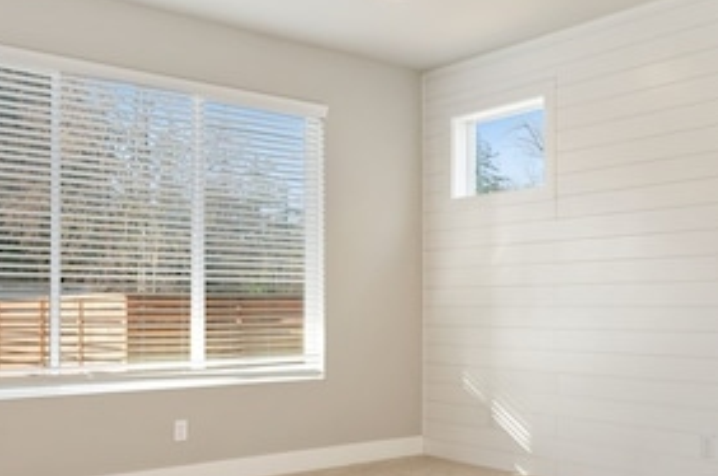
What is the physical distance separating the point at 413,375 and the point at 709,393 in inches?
93.4

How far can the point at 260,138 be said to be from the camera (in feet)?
18.2

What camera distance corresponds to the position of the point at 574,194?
504 centimetres

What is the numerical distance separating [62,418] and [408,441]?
2.39 metres

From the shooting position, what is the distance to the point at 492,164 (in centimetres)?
581

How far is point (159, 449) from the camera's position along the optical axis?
4954 mm

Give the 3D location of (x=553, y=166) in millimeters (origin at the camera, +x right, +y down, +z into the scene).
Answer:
(1243, -448, 5179)

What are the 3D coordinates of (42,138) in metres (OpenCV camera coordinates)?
(-1.67, -0.51, 4.78)

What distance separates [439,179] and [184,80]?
1.89 metres

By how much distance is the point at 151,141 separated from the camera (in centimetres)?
512

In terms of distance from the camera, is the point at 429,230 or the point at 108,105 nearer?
the point at 108,105

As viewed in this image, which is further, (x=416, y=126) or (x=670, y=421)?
(x=416, y=126)

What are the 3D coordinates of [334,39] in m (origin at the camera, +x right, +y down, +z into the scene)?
(-0.13, -1.28, 5.57)

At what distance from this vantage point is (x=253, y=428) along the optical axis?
5.30 metres

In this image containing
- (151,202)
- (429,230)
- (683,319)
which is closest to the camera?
(683,319)

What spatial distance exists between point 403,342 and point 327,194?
3.94ft

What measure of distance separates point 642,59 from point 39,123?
132 inches

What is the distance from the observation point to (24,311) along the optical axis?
4660 millimetres

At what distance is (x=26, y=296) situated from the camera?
15.3ft

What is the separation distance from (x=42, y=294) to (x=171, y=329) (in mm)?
752

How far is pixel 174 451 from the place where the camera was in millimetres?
5005

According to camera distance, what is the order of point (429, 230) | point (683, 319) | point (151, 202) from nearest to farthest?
point (683, 319), point (151, 202), point (429, 230)
